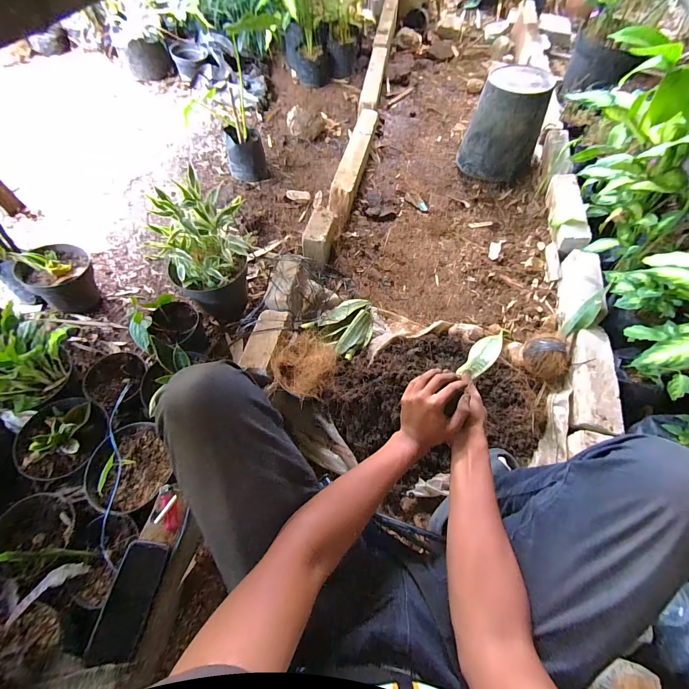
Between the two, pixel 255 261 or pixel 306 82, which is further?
pixel 306 82

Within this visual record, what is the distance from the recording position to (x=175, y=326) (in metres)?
0.969

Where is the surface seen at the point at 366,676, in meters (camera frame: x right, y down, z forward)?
(0.025, 0.374, 0.375)

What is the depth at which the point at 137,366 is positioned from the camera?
86.6 centimetres

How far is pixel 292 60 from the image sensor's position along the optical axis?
195.1 centimetres

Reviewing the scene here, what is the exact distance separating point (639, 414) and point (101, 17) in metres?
2.908

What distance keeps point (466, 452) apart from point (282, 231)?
3.549 feet

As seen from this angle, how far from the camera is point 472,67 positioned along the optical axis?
200.6 cm

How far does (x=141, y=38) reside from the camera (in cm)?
161.9

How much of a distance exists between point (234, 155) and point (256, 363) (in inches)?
38.04

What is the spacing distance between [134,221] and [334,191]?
0.785 meters

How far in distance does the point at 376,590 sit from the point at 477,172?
1587 millimetres

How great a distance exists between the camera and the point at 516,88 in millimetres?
1240

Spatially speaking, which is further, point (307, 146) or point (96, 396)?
point (307, 146)

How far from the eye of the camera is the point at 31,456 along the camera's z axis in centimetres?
69.9

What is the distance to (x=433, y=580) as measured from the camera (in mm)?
475

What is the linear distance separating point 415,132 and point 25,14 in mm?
1622

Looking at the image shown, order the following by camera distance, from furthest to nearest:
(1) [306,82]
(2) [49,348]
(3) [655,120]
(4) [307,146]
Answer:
(1) [306,82] > (4) [307,146] > (2) [49,348] > (3) [655,120]

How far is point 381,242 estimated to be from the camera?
1263mm

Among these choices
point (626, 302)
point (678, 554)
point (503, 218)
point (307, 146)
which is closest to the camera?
point (678, 554)

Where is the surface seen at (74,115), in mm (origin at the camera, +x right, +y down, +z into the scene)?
(-1238, -1048, 1526)

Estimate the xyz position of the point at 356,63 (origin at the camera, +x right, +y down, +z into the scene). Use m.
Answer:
(0.075, -1.824, 2.163)

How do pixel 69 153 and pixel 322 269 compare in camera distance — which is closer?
pixel 322 269
